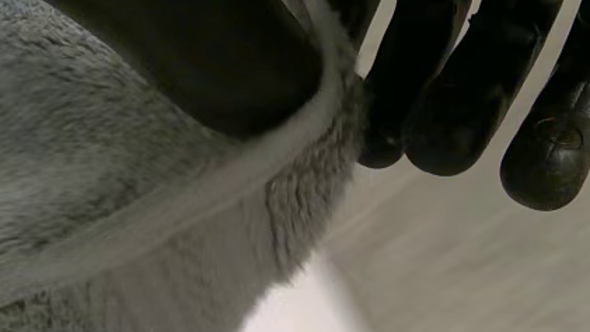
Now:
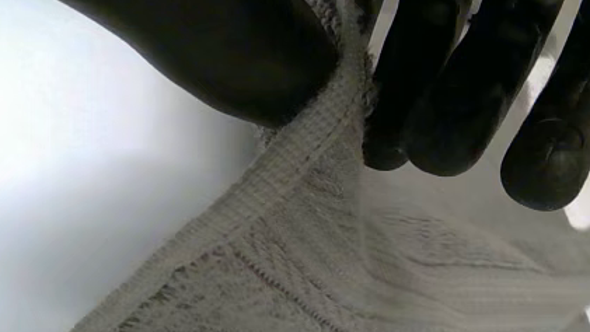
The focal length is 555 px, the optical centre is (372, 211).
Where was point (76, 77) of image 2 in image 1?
out of view
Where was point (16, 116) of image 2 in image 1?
out of view
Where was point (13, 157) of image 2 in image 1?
out of view
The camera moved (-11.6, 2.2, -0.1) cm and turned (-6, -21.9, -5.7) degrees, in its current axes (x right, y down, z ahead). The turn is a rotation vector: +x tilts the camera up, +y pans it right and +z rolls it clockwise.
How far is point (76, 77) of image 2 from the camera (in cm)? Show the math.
In image 1: out of view, so can't triangulate
Estimated depth ≈ 27.7 cm
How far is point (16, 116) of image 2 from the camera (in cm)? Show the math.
In image 1: out of view, so can't triangulate
Estimated depth ≈ 25.2 cm
